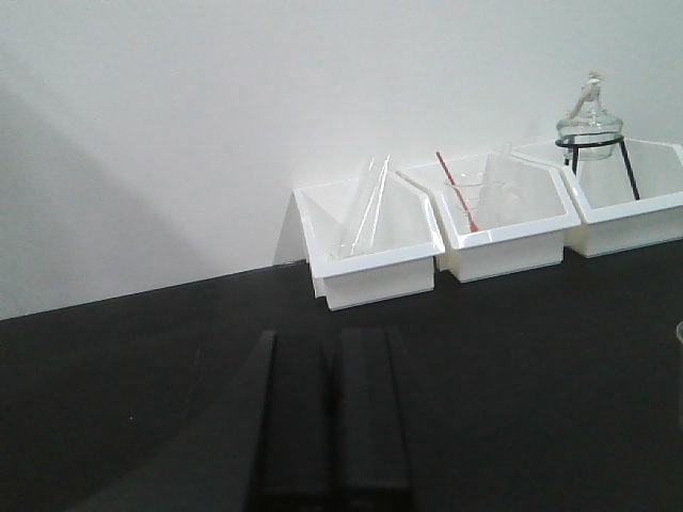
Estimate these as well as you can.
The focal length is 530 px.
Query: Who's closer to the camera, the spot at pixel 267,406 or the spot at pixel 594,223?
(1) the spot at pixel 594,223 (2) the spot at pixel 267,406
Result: (2)
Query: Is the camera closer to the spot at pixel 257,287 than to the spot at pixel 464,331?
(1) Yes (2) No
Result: (2)
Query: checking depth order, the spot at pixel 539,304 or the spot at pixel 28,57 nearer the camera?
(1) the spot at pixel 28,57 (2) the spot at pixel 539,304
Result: (2)
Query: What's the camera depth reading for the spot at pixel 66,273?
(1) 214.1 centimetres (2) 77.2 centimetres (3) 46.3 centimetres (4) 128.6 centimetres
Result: (2)
